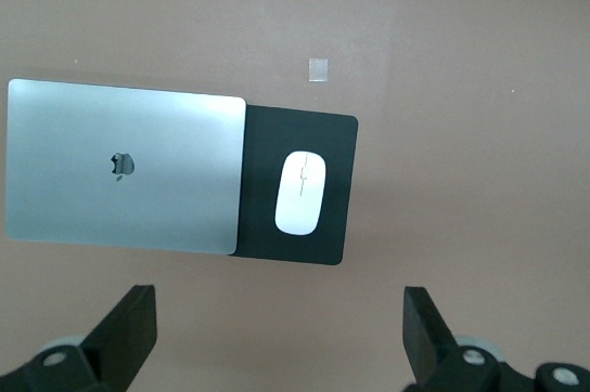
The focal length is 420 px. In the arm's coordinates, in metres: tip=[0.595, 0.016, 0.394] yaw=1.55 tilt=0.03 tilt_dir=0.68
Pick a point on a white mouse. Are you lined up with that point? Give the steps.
White mouse: pixel (301, 193)
Going straight down, the gripper lands at: (293, 151)
Error right in the picture ≈ 0.009 m
Error up in the picture ≈ -0.057 m
Picture right, in the arm's axes = (cos(yaw), sin(yaw)) = (cos(1.55), sin(1.55)) = (0.021, 1.000)
Picture up, in the arm's axes = (-sin(yaw), cos(yaw)) = (-1.000, 0.021)
Move = error right · picture right + error up · picture up = 0.009 · (0.021, 1.000) + (-0.057) · (-1.000, 0.021) = (0.057, 0.008) m
New position = tip + move = (0.595, 0.016) + (0.057, 0.008) = (0.652, 0.024) m
Distance to move = √(0.057² + 0.008²) = 0.058 m
Lined up (within 0.02 m)? 0.058 ≥ 0.02, so no
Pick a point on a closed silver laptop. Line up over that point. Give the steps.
Closed silver laptop: pixel (125, 166)
Going straight down, the gripper lands at: (293, 151)
Error right in the picture ≈ -0.219 m
Error up in the picture ≈ -0.014 m
Picture right, in the arm's axes = (cos(yaw), sin(yaw)) = (cos(1.55), sin(1.55)) = (0.021, 1.000)
Picture up, in the arm's axes = (-sin(yaw), cos(yaw)) = (-1.000, 0.021)
Move = error right · picture right + error up · picture up = -0.219 · (0.021, 1.000) + (-0.014) · (-1.000, 0.021) = (0.009, -0.219) m
New position = tip + move = (0.595, 0.016) + (0.009, -0.219) = (0.604, -0.203) m
Distance to move = √(0.009² + (-0.219)²) = 0.219 m
Lined up before moving (within 0.02 m)? 0.219 ≥ 0.02, so no
